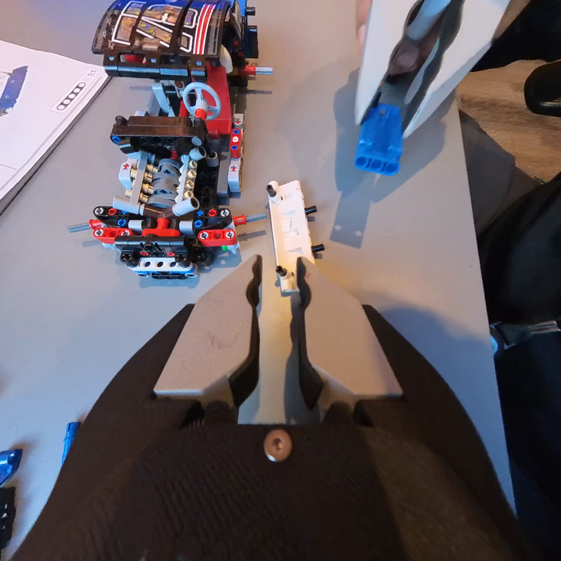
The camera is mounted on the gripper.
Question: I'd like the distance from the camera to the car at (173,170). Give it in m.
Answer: Looks like 0.16 m.

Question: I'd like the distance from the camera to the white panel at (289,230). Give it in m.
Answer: Looks like 0.17 m.

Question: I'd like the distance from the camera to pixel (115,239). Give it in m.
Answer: Looks like 0.14 m.

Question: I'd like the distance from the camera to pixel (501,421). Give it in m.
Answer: Looks like 0.14 m.

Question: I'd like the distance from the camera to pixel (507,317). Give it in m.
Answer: Looks like 0.18 m.

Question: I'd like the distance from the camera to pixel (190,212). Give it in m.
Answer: Looks like 0.15 m.

